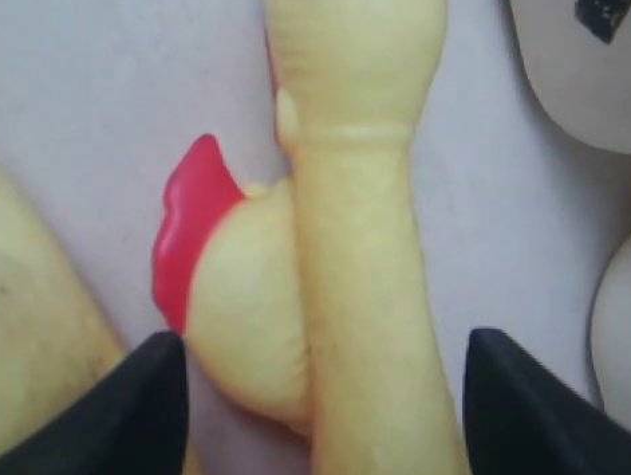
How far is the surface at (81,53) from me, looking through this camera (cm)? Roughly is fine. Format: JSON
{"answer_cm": 15}
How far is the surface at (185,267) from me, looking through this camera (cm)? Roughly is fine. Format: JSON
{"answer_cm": 15}
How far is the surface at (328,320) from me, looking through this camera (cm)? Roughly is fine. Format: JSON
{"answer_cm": 14}
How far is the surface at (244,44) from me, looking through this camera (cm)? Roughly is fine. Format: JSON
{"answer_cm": 17}
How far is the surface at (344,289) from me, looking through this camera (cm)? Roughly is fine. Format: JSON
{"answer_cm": 14}
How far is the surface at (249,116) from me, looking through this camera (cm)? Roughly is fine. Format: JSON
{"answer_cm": 17}
